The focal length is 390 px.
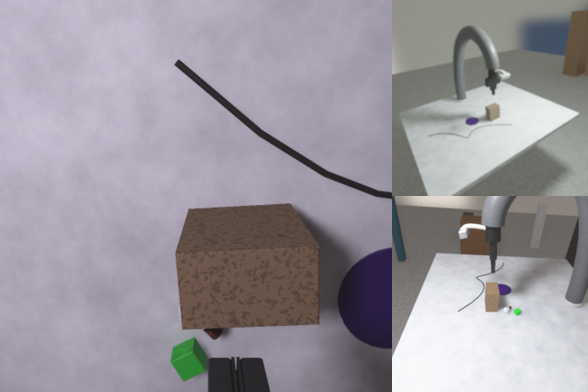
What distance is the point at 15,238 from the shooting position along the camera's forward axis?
34.0cm

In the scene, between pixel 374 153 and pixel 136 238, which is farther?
pixel 136 238

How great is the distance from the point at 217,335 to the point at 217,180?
0.13 meters

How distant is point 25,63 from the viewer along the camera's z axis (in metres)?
0.30

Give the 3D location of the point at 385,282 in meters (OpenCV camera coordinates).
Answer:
(0.160, 0.073, 0.325)

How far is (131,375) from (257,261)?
0.700 ft

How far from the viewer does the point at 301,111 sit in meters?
0.30

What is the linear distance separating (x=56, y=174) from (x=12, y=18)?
0.12m

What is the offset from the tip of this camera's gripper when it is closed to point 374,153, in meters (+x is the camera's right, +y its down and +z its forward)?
(0.125, -0.105, 0.149)

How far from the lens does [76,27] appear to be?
0.970 feet

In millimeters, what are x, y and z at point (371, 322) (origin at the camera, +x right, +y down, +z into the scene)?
(152, 110, 334)

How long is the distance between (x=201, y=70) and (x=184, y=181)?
0.288ft

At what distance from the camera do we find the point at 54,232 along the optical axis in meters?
0.34

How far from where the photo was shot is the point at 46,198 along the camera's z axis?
0.33 metres

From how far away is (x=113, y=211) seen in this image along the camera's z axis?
1.079 ft

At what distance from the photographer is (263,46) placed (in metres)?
0.29

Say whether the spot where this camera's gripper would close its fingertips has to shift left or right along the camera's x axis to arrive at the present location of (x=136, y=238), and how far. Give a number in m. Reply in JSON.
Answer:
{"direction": "left", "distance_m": 0.066}

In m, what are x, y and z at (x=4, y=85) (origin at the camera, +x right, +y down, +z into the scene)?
(-0.150, -0.087, 0.310)

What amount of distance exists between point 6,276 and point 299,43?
0.31 metres

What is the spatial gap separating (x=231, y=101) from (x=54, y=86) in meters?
0.14

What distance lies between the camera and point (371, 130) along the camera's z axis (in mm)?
300
